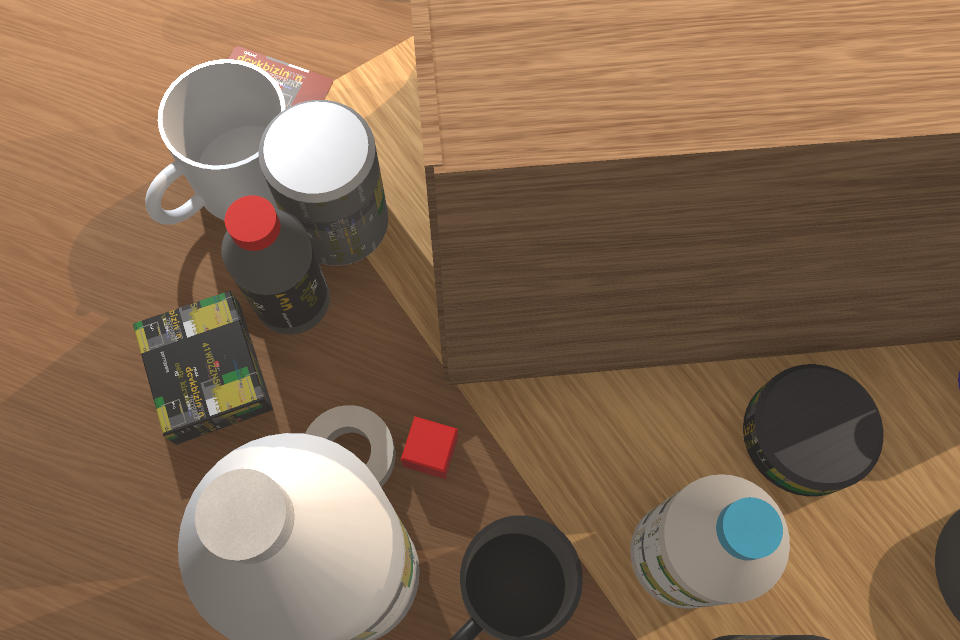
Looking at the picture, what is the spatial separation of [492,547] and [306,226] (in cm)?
24.5

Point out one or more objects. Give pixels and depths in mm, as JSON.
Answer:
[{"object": "cube", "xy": [429, 447], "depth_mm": 591}, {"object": "bottle", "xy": [711, 544], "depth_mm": 470}]

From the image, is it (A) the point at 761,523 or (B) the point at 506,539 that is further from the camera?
(B) the point at 506,539

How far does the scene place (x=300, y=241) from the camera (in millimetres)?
562

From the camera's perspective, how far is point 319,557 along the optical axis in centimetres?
33.4

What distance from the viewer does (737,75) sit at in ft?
1.182

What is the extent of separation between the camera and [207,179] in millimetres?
609

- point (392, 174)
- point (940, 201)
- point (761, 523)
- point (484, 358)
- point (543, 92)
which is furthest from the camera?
point (392, 174)

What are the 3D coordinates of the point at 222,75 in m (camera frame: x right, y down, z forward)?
(-0.180, -0.171, 0.633)

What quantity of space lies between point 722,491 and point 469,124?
10.04 inches

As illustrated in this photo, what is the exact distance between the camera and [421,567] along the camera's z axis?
0.596 meters

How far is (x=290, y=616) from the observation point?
34.3 centimetres

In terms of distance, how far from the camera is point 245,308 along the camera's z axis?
65.3 cm

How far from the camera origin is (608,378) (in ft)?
2.093

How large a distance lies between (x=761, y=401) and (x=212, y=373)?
0.367 metres

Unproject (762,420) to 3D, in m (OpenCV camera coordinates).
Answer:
(0.185, 0.066, 0.594)

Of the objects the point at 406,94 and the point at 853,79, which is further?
the point at 406,94

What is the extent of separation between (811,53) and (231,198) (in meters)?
0.409
